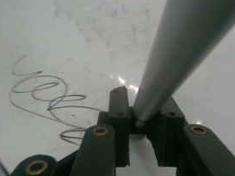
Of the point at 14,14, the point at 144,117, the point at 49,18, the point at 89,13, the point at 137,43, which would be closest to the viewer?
the point at 144,117

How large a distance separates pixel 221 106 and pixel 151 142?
50mm

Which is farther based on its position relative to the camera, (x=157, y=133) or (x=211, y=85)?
(x=211, y=85)

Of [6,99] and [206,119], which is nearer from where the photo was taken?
[206,119]

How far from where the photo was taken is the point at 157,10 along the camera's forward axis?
144 mm

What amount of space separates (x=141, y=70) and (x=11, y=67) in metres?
0.140

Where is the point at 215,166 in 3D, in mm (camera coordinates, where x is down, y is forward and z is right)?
(22, 51, 28)

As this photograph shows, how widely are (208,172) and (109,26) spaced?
0.137m

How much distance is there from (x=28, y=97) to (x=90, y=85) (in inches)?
2.54

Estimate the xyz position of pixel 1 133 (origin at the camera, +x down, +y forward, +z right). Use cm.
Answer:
(4.2, 16.7, -10.5)

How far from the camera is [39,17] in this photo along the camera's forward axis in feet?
0.658

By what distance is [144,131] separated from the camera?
0.094 m

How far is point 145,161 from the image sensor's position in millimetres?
112

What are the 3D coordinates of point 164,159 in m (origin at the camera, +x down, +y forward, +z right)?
(0.029, 0.074, 0.019)

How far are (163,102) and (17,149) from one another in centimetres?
13.9

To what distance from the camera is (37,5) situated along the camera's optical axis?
20.9 centimetres

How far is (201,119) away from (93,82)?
0.081 metres

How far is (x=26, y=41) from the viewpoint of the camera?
0.196 meters

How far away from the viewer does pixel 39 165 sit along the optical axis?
0.058m

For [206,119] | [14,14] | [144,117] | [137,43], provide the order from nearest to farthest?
[144,117] → [206,119] → [137,43] → [14,14]

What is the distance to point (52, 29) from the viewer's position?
186 millimetres

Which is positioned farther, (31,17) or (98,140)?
(31,17)

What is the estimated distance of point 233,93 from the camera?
0.346 ft
